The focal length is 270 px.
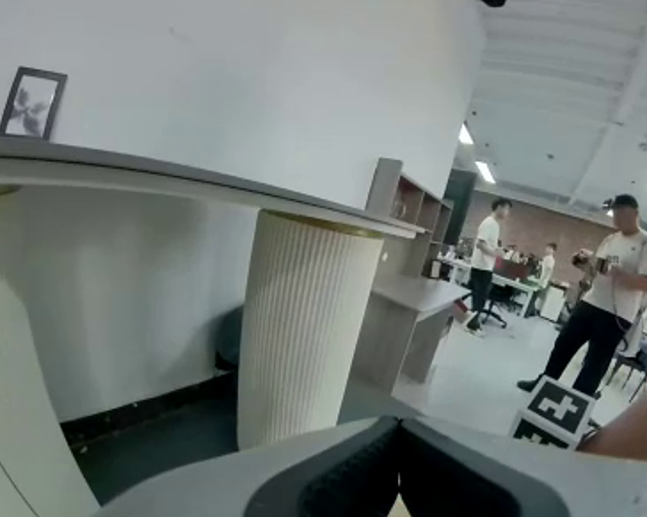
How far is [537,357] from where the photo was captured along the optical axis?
2327mm

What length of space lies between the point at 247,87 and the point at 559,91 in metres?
3.05

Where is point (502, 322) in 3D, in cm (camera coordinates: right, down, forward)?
(266.3, 95.2, 334.1)

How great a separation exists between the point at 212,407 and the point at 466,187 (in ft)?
7.96

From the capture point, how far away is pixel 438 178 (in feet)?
6.01

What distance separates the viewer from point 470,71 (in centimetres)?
170.2

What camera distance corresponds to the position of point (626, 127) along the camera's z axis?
1.52 m

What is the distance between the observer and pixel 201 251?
809mm

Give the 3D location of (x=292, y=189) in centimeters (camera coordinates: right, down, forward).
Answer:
(-11.4, -24.5, 96.6)

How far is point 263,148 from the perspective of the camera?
0.84 metres

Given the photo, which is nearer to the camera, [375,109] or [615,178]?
[375,109]

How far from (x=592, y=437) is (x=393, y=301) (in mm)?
1034

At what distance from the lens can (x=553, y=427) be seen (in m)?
0.15

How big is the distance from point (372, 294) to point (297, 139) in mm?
739

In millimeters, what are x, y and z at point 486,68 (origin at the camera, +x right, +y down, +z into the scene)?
(1547, -2074, 2167)

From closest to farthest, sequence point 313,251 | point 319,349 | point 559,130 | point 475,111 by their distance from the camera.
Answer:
point 313,251, point 319,349, point 559,130, point 475,111

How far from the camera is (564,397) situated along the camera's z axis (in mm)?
168

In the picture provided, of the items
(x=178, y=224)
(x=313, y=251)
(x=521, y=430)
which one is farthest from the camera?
(x=178, y=224)

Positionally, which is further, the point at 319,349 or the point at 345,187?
the point at 345,187

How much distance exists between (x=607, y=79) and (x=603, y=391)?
3.26 m

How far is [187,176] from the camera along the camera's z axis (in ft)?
0.73

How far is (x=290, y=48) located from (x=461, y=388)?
2227mm

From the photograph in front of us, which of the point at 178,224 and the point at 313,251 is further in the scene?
the point at 178,224
